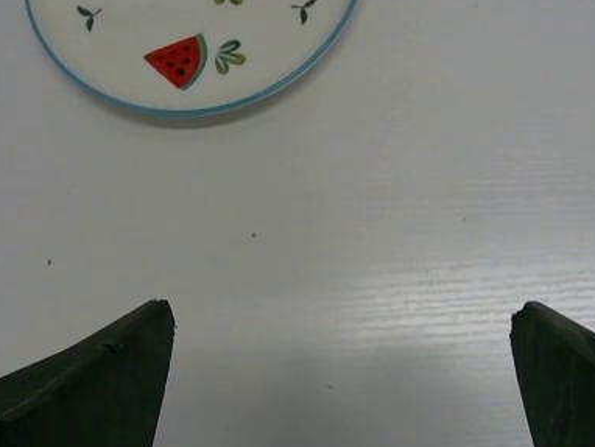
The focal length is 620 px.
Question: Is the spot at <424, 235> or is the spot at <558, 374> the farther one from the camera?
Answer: The spot at <424, 235>

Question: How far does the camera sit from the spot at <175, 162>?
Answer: 35.6 centimetres

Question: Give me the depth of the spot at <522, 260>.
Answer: 31.4 centimetres

